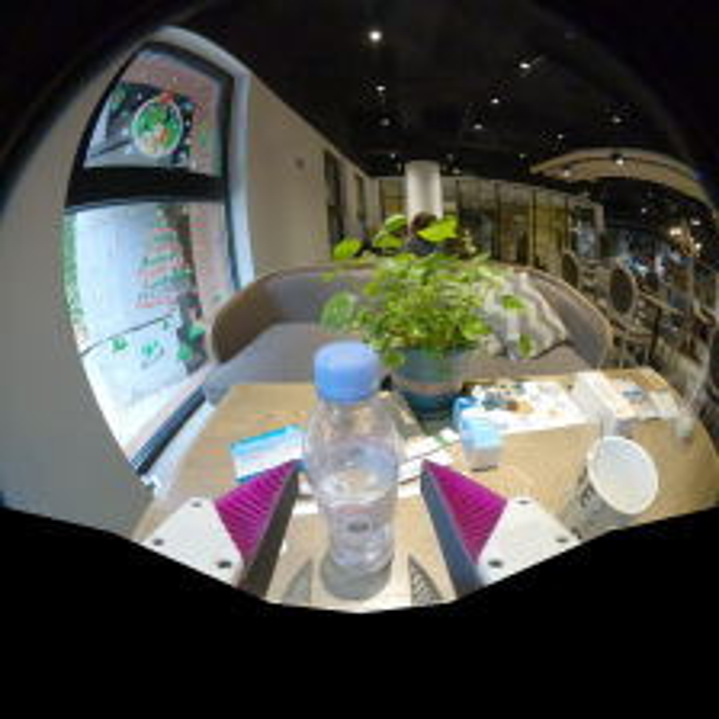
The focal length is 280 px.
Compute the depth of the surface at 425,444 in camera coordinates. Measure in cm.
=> 36.3 centimeters
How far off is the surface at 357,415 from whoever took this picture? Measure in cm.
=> 13.0 centimeters
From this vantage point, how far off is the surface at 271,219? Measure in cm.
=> 176.5 centimeters
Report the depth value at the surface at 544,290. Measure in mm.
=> 1232 millimeters
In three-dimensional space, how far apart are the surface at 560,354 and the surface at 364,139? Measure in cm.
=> 467.3 centimeters
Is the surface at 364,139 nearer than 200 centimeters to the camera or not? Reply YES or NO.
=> NO
